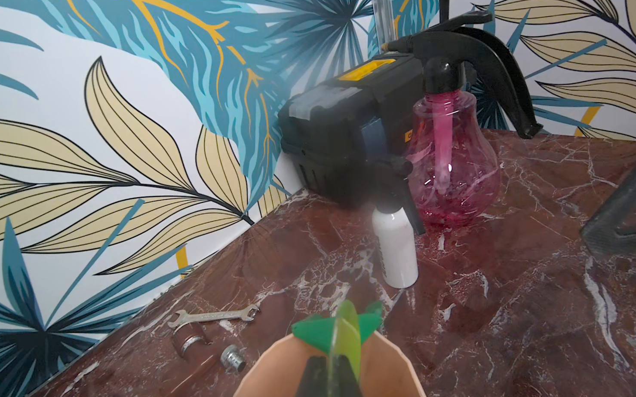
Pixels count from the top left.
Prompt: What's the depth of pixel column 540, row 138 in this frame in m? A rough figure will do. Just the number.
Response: 0.57

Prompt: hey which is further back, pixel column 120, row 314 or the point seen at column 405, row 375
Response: pixel column 120, row 314

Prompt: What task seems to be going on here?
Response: It isn't clear from this one photo, but the gripper may be about to handle one of the items on the marbled surface.

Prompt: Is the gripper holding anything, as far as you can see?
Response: Nothing that can be clearly seen

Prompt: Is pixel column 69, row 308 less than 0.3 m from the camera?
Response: Nope.

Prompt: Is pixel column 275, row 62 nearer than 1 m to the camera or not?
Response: Yep.

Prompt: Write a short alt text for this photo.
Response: A dark red marbled surface with spray bottles, a black case and a wrench, in front of leaf-patterned wallpaper.

